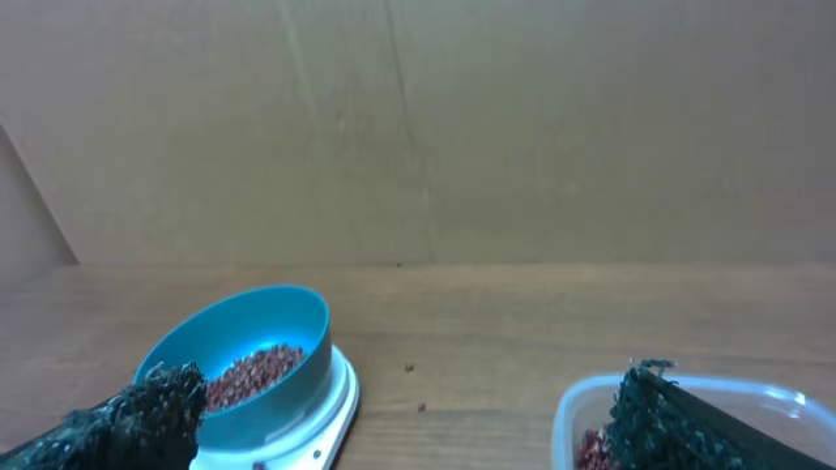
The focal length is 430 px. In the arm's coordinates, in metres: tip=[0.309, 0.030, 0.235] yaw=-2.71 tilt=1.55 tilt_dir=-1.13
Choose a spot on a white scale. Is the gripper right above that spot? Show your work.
White scale: pixel (301, 448)
Spot straight below the gripper: below the image
Error right in the image ≈ -0.136 m
Error up in the image ≈ 0.167 m
Image right, in the arm's axes = (cos(yaw), sin(yaw)) = (cos(-2.71), sin(-2.71)) = (-0.908, -0.418)
Image up, in the arm's axes = (-sin(yaw), cos(yaw)) = (0.418, -0.908)
Move = error right · image right + error up · image up = -0.136 · (-0.908, -0.418) + 0.167 · (0.418, -0.908) = (0.193, -0.095) m
Goal = tip + move = (0.309, 0.030) + (0.193, -0.095) = (0.502, -0.065) m
Distance to move = √(0.193² + (-0.095)²) = 0.215 m
Lined up (within 0.02 m)? 0.215 ≥ 0.02, so no
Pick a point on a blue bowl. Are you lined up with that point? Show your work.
Blue bowl: pixel (274, 315)
Spot straight below the gripper: below the image
Error right in the image ≈ -0.184 m
Error up in the image ≈ 0.295 m
Image right, in the arm's axes = (cos(yaw), sin(yaw)) = (cos(-2.71), sin(-2.71)) = (-0.908, -0.418)
Image up, in the arm's axes = (-sin(yaw), cos(yaw)) = (0.418, -0.908)
Move = error right · image right + error up · image up = -0.184 · (-0.908, -0.418) + 0.295 · (0.418, -0.908) = (0.290, -0.191) m
Goal = tip + move = (0.309, 0.030) + (0.290, -0.191) = (0.599, -0.161) m
Distance to move = √(0.290² + (-0.191)²) = 0.347 m
Lined up (within 0.02 m)? 0.347 ≥ 0.02, so no
